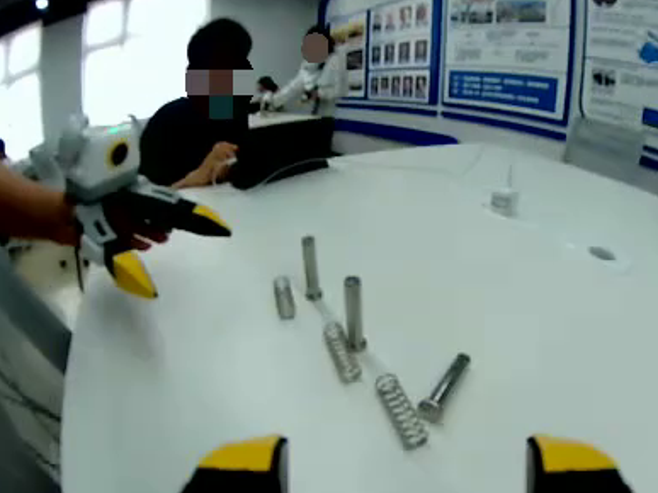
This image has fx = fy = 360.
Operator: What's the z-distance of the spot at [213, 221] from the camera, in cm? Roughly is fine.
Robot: 33 cm
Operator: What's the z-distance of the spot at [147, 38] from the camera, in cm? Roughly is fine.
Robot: 352 cm
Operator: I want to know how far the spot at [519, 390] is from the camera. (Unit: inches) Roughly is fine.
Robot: 8 in
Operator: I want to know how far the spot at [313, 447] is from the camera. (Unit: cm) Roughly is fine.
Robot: 18 cm
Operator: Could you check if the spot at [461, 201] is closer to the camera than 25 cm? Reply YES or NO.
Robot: NO
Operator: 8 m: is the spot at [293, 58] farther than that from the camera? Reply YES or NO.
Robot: NO
